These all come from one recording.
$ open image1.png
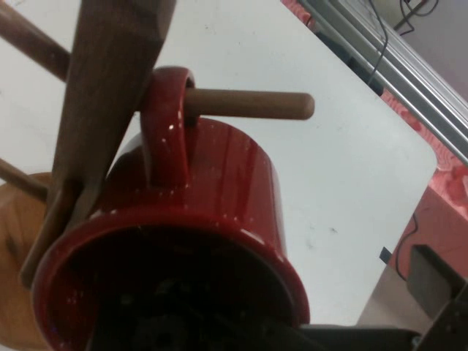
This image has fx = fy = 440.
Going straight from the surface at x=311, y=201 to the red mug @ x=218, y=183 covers 37.5 centimetres.
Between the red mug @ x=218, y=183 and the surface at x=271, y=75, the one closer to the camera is the red mug @ x=218, y=183.
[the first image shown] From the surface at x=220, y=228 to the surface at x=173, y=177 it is 2.5 centimetres.
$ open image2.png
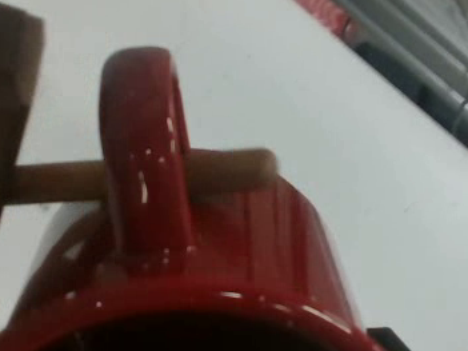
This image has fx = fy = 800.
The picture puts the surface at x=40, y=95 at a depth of 54.5 centimetres.
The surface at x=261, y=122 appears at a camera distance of 61.2 centimetres.
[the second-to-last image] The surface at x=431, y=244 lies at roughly 111.4 centimetres from the camera.
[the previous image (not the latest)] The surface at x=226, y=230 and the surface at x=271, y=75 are 46.1 centimetres apart.
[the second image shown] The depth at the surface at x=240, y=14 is 66.4 centimetres.
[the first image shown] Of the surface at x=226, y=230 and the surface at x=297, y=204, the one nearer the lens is the surface at x=226, y=230.
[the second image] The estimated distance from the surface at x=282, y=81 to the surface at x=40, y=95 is 19.5 centimetres.
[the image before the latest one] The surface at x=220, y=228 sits 14.5 centimetres from the camera.
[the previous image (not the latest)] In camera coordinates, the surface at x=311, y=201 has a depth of 52.3 centimetres.
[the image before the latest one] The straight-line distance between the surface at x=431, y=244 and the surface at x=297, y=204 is 74.6 centimetres.
